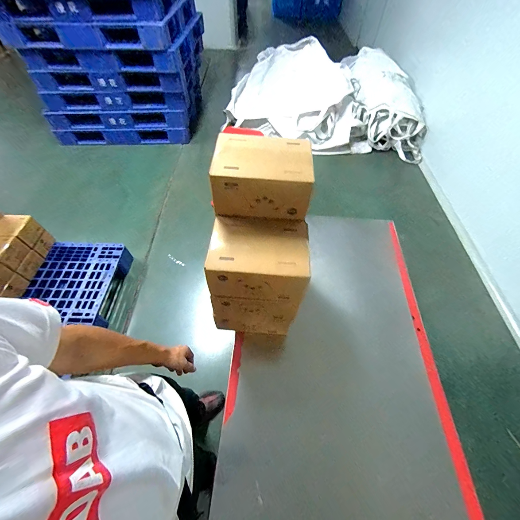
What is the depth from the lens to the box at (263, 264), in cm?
60.2
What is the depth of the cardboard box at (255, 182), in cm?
60.4
